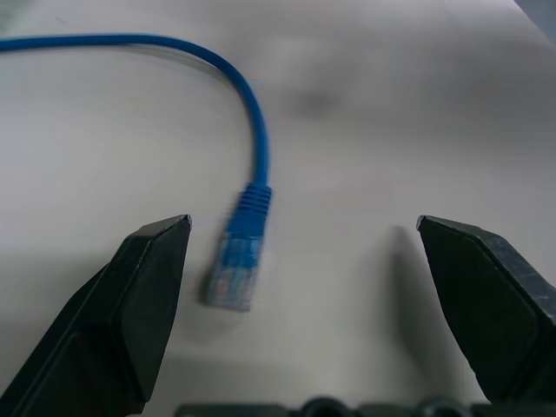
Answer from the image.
<question>Estimate depth: the spot at pixel (226, 83). (in cm) Number only.</question>
<answer>14.3</answer>
<question>The spot at pixel (532, 348) or the plug at (239, 270), farther from camera?</question>
<answer>plug at (239, 270)</answer>
<question>What is the depth value of the spot at pixel (243, 337)? (in cm) Number only.</question>
<answer>8.8</answer>
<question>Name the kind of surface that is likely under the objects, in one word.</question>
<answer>Table</answer>
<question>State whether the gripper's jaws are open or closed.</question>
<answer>Open, holding nothing</answer>
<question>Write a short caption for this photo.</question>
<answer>Blue network cable between gripper fingers</answer>
